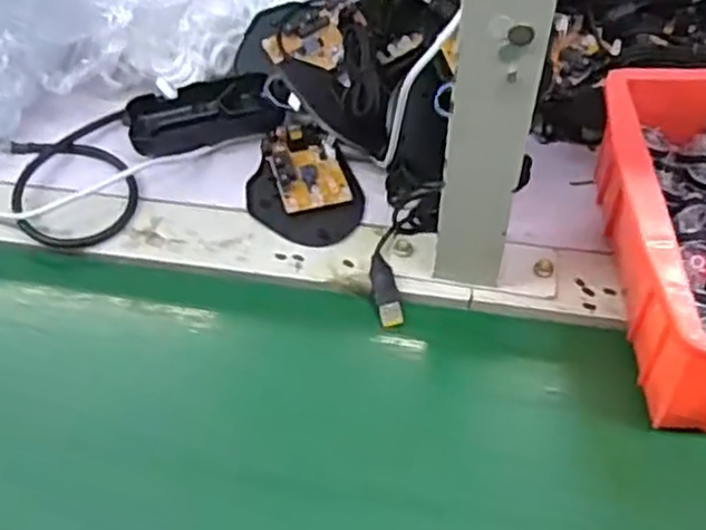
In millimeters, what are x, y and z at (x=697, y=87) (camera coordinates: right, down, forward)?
(200, -104, 461)

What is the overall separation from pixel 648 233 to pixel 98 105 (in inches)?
15.89

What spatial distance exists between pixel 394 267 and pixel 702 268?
172mm

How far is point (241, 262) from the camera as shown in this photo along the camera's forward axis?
0.472 m

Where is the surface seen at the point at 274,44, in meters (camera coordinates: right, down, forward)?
(-0.059, -0.165, 0.571)

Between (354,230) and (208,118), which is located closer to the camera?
(354,230)

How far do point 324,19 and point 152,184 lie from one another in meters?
0.180

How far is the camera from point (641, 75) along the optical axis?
456mm

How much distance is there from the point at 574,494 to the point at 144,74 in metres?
0.408

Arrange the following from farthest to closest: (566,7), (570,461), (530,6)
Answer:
(566,7)
(570,461)
(530,6)

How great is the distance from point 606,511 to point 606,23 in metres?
0.330

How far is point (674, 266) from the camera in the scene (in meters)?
0.361

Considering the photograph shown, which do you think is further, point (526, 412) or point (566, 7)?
point (566, 7)

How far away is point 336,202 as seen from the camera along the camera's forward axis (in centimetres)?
49.8

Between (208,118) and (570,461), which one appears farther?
(208,118)

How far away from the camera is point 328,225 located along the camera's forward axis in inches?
19.24

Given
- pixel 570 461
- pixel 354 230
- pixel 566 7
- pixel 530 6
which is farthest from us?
pixel 566 7

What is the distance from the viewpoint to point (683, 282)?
1.163 feet

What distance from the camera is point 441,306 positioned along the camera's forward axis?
0.454 meters

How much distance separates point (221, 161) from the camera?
1.731ft

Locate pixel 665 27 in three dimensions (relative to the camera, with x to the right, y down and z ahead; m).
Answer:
(0.233, -0.178, 0.590)

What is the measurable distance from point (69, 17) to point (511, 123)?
1.116 ft

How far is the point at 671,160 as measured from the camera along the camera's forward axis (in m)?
0.474
